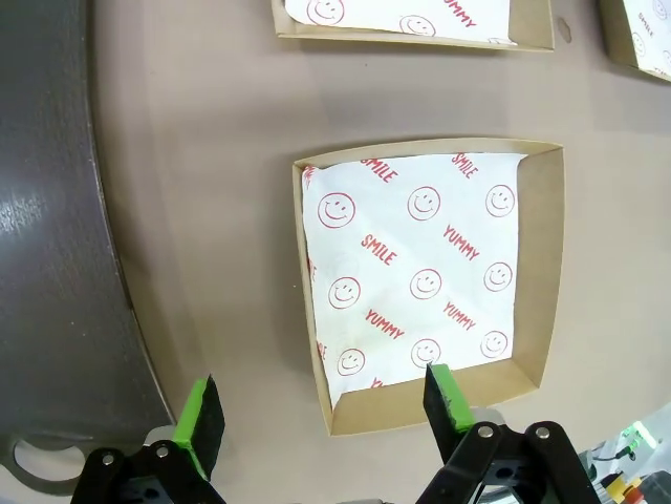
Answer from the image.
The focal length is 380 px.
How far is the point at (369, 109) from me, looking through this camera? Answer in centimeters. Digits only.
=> 17.6
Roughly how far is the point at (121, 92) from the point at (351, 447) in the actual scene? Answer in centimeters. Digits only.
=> 25.6
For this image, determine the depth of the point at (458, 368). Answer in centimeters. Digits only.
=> 21.9
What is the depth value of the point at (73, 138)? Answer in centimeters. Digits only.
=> 15.4
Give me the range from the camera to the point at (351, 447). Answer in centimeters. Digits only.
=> 23.8
